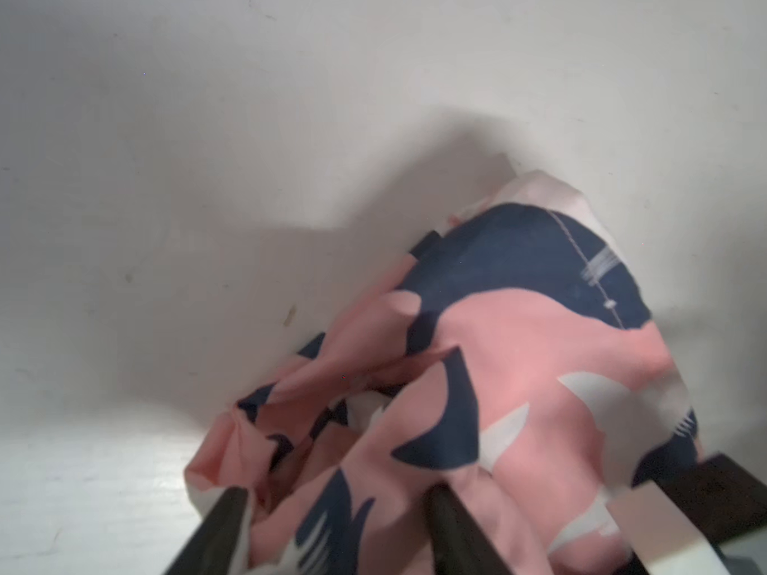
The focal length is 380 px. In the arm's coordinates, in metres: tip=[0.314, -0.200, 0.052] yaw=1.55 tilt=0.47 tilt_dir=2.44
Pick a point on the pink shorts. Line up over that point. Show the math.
Pink shorts: at (538, 379)
Going straight down, the gripper lands at: (345, 502)
Offset right in the image ≈ 0.076 m
Offset up in the image ≈ 0.017 m
Image right, in the arm's axes = (cos(yaw), sin(yaw)) = (cos(1.55), sin(1.55)) = (0.021, 1.000)
Image up, in the arm's axes = (-sin(yaw), cos(yaw)) = (-1.000, 0.021)
Move = offset right × image right + offset up × image up = 0.076 × (0.021, 1.000) + 0.017 × (-1.000, 0.021) = (-0.015, 0.076) m
Goal = tip + move = (0.314, -0.200) + (-0.015, 0.076) = (0.299, -0.124) m
Distance to move = √((-0.015)² + 0.076²) = 0.077 m
Lined up already (within 0.02 m)? 0.077 ≥ 0.02, so no
